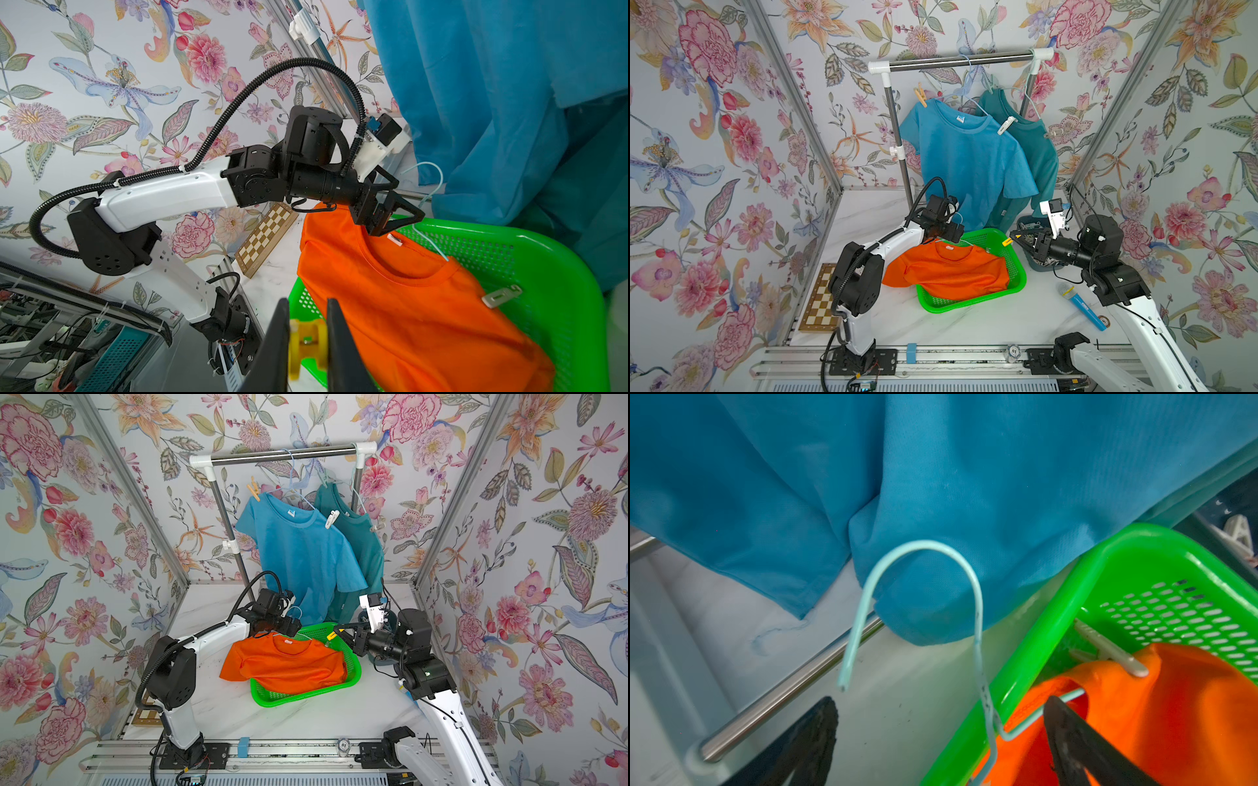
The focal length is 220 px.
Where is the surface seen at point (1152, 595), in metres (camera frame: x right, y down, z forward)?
(0.176, 0.008, 0.184)

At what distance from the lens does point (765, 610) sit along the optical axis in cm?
19.4

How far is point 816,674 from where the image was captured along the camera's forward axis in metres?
0.160

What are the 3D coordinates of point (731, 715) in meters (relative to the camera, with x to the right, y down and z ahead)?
(-0.164, 0.096, 0.172)

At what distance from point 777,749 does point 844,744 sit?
0.138 m

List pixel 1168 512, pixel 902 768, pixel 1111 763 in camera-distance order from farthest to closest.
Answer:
pixel 902 768 > pixel 1168 512 > pixel 1111 763

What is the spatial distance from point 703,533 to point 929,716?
0.703ft

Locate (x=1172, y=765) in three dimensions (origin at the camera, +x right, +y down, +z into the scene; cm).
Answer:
(15.5, 11.3, 14.8)

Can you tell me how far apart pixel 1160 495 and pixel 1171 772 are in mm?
173

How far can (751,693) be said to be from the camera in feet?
0.587

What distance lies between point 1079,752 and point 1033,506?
0.357 feet

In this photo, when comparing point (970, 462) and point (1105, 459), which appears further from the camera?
point (970, 462)

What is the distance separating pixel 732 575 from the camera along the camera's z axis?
6.96 inches

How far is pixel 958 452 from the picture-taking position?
139mm

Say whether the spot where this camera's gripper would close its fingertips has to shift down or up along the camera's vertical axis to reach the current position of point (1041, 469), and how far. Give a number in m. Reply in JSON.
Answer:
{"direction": "up", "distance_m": 0.106}

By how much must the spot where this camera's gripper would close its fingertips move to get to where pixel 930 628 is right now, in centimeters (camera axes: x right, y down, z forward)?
(-0.8, -1.7, 8.3)

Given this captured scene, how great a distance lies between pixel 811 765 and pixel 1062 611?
0.138 m

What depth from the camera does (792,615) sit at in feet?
0.639

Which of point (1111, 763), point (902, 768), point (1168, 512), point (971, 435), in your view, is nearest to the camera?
point (1111, 763)

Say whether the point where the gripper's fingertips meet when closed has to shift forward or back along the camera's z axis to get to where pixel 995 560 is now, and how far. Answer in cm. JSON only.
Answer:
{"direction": "forward", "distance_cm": 7.6}

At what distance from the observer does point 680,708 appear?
149 millimetres

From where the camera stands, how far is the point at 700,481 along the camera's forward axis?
0.454ft

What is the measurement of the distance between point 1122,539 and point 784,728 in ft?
0.933

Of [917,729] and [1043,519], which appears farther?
[917,729]

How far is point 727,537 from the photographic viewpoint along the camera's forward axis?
16.7cm

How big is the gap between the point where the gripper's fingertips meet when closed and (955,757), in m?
0.029

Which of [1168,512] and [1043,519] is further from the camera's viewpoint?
[1168,512]
